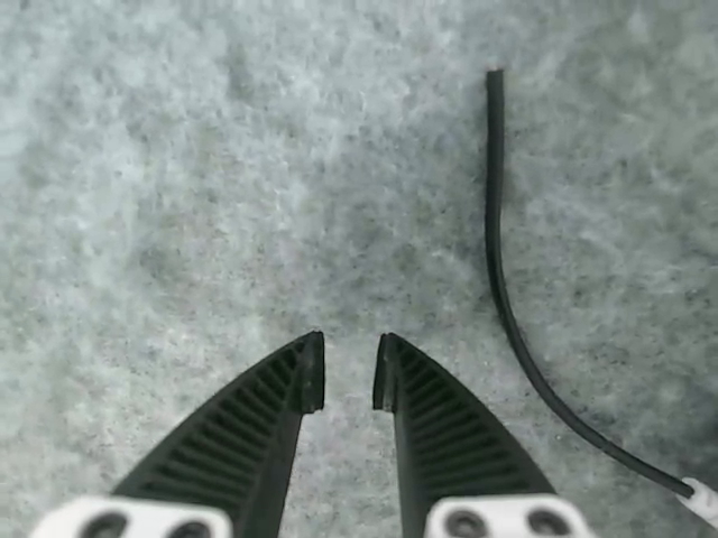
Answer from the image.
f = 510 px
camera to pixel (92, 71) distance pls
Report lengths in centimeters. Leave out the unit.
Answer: 12.1
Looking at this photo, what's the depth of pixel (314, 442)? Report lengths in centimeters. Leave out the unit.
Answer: 14.5
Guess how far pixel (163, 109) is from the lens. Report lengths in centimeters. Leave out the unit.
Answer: 12.3
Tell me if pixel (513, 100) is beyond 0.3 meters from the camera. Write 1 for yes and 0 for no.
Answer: 0
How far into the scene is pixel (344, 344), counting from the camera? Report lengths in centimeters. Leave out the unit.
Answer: 13.8
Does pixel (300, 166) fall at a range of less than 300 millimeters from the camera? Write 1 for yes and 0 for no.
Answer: 1
